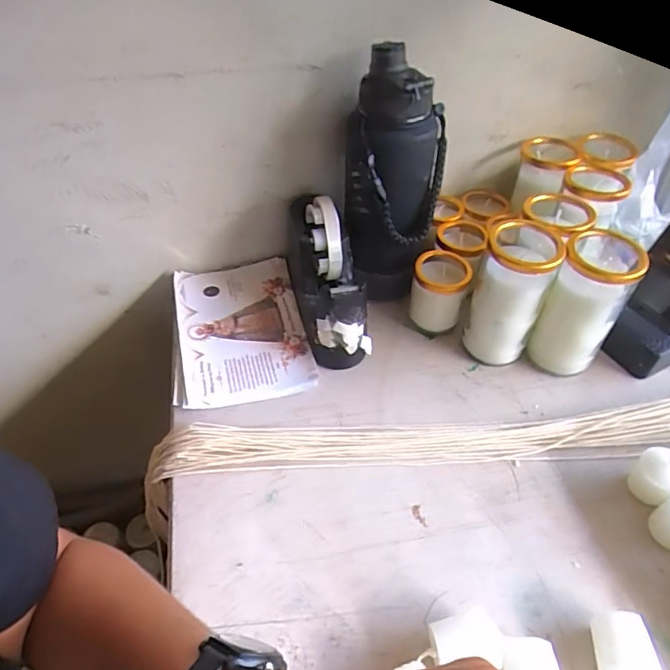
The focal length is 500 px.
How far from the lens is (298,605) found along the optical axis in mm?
380

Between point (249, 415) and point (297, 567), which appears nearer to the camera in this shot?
point (297, 567)

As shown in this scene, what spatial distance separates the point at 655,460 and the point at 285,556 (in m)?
0.32

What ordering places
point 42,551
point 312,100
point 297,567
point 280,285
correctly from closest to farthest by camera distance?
point 42,551 < point 297,567 < point 312,100 < point 280,285

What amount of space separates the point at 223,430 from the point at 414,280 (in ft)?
0.84

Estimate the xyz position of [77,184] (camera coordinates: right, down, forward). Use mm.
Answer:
(-282, -165, 542)

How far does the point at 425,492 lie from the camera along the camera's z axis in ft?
1.45

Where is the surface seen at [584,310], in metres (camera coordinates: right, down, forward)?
(0.239, -0.024, 0.475)

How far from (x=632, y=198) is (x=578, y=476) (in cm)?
33.2

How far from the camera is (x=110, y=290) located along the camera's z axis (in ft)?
2.12

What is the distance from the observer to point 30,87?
0.47 meters

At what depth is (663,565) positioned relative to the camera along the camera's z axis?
403 millimetres

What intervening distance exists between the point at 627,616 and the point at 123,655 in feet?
1.08

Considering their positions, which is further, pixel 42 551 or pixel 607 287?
pixel 607 287

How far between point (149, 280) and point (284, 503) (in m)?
0.37

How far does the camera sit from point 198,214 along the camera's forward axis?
0.60 m

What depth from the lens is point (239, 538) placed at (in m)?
0.41

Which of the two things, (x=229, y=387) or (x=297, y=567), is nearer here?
(x=297, y=567)

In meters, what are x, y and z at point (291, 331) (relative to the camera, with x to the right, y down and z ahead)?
(-0.050, -0.005, 0.574)

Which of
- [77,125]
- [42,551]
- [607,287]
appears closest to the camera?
[42,551]

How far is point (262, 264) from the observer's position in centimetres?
65.8

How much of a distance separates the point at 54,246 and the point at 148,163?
0.539 feet

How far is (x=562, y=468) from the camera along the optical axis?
461mm
